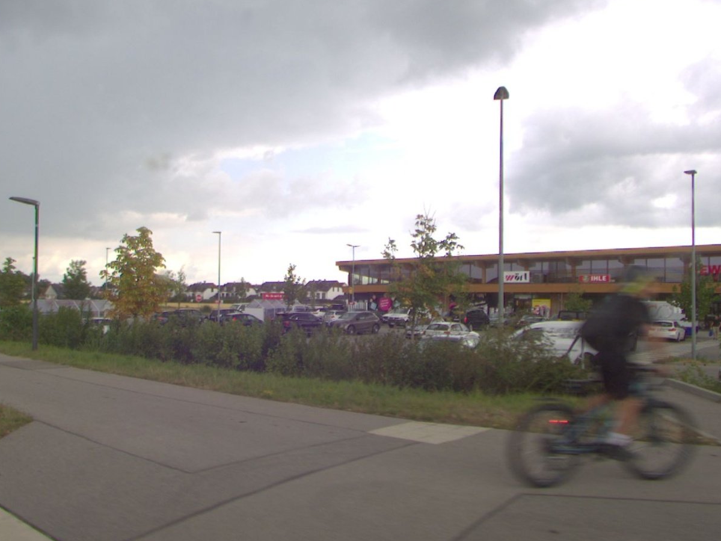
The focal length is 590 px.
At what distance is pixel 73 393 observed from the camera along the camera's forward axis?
8.32m

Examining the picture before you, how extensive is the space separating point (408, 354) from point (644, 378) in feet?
24.8

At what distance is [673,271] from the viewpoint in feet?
220

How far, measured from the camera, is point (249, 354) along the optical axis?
14.7 m

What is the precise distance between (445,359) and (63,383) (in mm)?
7314

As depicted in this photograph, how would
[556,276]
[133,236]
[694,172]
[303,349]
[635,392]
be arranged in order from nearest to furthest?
1. [635,392]
2. [303,349]
3. [133,236]
4. [694,172]
5. [556,276]

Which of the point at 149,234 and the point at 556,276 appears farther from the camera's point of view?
the point at 556,276

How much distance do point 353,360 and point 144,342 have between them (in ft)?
25.7

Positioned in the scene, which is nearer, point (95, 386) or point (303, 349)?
point (95, 386)

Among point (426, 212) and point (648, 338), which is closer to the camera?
point (648, 338)

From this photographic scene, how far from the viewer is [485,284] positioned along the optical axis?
71.0m

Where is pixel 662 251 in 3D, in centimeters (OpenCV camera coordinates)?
(3139, -189, 6553)

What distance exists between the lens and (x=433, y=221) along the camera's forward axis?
1495cm

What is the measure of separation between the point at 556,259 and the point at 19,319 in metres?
63.8

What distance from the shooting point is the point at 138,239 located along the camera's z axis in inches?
896

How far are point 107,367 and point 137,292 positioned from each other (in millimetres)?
10097

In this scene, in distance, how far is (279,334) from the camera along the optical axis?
16.1 metres

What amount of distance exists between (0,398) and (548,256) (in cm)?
7084

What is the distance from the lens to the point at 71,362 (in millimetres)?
12715

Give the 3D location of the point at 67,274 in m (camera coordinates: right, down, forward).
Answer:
(-39.34, 0.47, 75.62)

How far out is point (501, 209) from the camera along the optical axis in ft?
56.0

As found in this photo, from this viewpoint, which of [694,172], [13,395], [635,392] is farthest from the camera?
[694,172]

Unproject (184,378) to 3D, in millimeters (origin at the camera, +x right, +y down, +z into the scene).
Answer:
(-3117, 1839, 10192)
